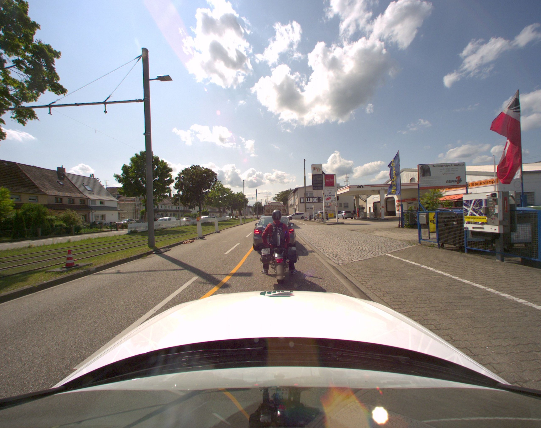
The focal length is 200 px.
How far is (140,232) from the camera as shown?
80.0ft

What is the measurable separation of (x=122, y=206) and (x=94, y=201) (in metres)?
10.8

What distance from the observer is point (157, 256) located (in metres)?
8.47

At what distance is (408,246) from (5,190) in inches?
1453

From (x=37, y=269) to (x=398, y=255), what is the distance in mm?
11797

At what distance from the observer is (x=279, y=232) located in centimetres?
472

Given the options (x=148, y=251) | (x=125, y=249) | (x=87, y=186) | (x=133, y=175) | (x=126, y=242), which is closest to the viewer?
(x=148, y=251)

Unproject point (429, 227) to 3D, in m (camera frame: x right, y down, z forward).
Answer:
(6.32, 0.54, 7.97)

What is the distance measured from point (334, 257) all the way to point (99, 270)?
25.1 feet

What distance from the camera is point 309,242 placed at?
10.7 metres

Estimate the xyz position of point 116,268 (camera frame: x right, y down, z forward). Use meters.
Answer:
(-5.04, 1.76, 6.78)

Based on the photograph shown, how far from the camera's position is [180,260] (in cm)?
722

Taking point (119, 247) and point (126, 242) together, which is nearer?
point (119, 247)

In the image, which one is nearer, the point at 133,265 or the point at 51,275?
the point at 51,275

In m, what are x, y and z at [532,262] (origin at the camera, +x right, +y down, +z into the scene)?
(6.17, 1.11, 4.70)

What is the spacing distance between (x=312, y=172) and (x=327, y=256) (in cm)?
1966

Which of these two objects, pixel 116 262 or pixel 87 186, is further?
pixel 87 186

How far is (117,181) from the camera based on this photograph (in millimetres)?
23427

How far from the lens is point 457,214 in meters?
6.60

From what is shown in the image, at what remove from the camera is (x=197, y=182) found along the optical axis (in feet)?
135

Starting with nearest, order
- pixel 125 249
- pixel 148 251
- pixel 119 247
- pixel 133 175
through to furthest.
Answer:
pixel 148 251 < pixel 125 249 < pixel 119 247 < pixel 133 175

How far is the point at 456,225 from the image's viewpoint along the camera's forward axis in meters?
6.59

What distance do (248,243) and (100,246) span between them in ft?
29.5
